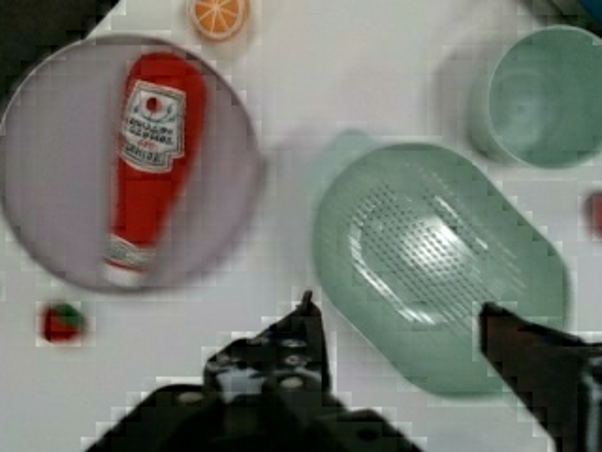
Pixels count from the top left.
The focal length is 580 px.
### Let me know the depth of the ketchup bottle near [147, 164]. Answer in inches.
Estimated at 21.2 in.

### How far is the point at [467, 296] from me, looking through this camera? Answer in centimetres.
The camera is 56.0 cm from the point at [467, 296].

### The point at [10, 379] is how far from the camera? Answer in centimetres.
It's about 57.6 cm away.

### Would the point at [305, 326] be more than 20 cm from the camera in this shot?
No

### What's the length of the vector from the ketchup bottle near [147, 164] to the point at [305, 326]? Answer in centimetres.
Estimated: 43.0 cm.

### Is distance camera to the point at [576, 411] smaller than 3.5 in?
No

